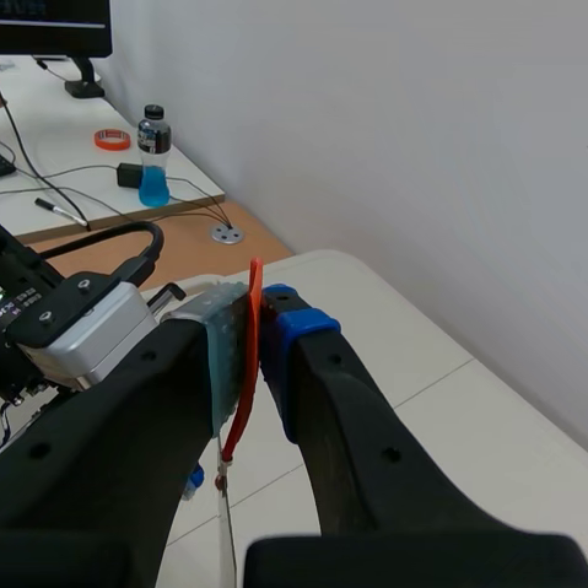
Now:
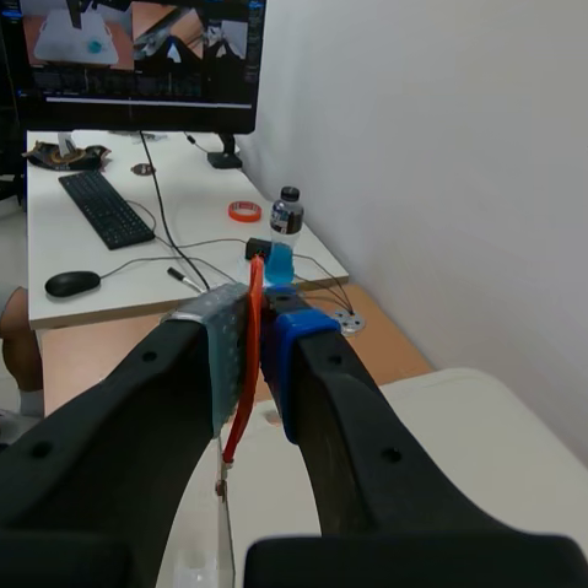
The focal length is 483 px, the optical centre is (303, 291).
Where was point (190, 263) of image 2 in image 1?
[60, 192]
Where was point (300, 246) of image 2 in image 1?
[171, 167]
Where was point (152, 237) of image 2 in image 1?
[13, 170]
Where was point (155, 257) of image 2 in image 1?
[19, 189]
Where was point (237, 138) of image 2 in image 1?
[95, 63]
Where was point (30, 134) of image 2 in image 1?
out of view
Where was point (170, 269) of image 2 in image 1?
[37, 200]
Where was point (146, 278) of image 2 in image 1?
[12, 210]
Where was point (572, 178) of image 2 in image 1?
[402, 73]
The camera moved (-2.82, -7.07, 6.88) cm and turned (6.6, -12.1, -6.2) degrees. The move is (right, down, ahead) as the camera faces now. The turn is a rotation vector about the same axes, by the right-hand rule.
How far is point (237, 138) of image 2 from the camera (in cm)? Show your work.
In image 1: (95, 63)
Lens distortion: small
Without the rotation = (95, 63) rotated by (-6.6, 12.1, 6.2) degrees = (234, 125)
Disparity in y = 125 - 138 = -13 px
Pixels from centre = 125 - 291 = -166 px
Depth = (focal length * move down - pixels from centre * move ahead) / disparity = (483 * (-7.07) - (-166) * 6.88) / (-13) = (-3414.81 - (-1142.08)) / (-13) = -2272.73 / (-13) = 174.8 cm
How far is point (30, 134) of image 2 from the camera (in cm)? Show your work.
In image 1: out of view, so can't triangulate
Depth by eye: about 154.0 cm
